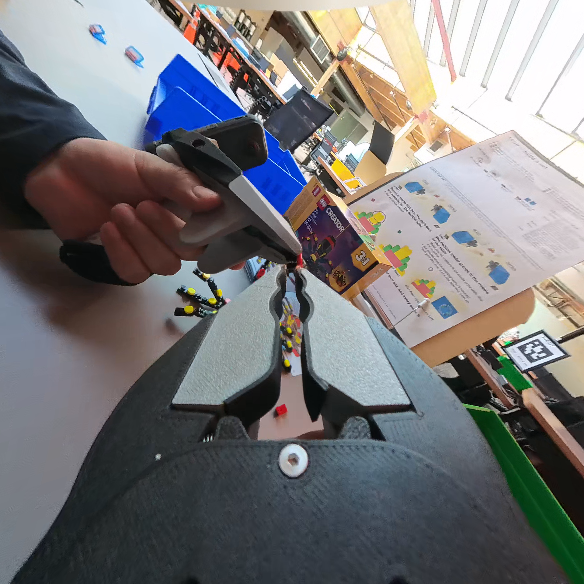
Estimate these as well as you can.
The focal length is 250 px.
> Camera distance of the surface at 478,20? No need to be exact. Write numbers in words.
four hundred forty-seven centimetres
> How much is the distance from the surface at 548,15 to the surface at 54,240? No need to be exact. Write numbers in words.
six hundred eighty-six centimetres
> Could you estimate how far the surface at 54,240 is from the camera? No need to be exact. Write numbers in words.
twenty centimetres
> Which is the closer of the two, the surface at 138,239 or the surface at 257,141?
the surface at 138,239
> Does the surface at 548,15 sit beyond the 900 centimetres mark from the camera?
no
